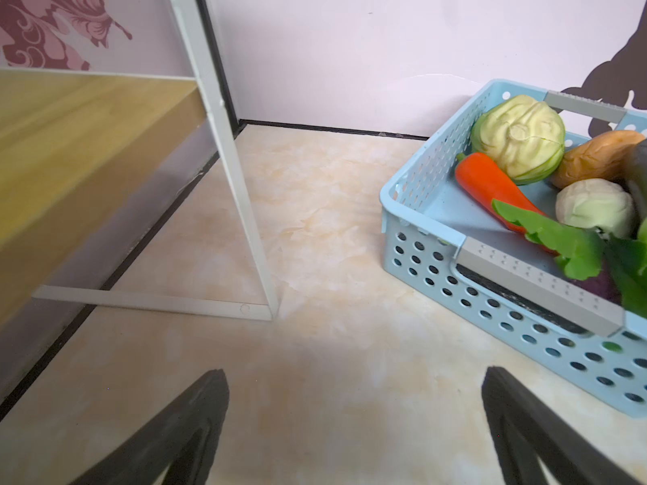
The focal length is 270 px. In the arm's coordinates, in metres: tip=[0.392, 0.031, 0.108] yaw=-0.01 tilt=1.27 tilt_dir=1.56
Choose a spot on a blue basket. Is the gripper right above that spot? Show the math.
Blue basket: pixel (645, 369)
Spot straight below the gripper: (347, 448)
Error right in the image: about 0.161 m
Error up in the image: about 0.023 m
Image right, in the arm's axes = (cos(yaw), sin(yaw)) = (cos(-0.01), sin(-0.01)) = (1.000, -0.010)
Image up, in the arm's axes = (-sin(yaw), cos(yaw)) = (0.010, 1.000)
Move = error right * image right + error up * image up = 0.161 * (1.000, -0.010) + 0.023 * (0.010, 1.000) = (0.161, 0.021) m
Target = tip + move = (0.392, 0.031) + (0.161, 0.021) = (0.553, 0.052) m
Length of the move = sqrt(0.161^2 + 0.021^2) = 0.162 m
Lined up (within 0.02 m)? 0.162 >= 0.02, so no
